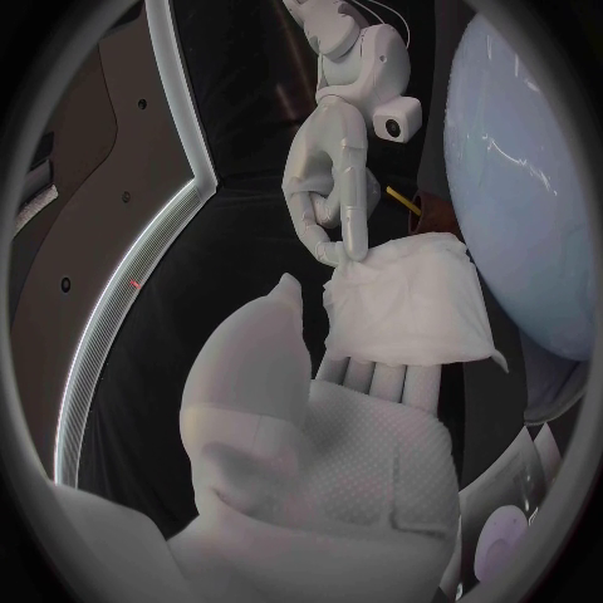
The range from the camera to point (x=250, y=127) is 92.3 centimetres.
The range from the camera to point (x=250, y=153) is 106.7 centimetres.
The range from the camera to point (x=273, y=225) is 92.2 centimetres.
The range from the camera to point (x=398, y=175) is 76.0 centimetres.
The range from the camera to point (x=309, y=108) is 75.1 centimetres.
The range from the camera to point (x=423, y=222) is 25.8 centimetres.
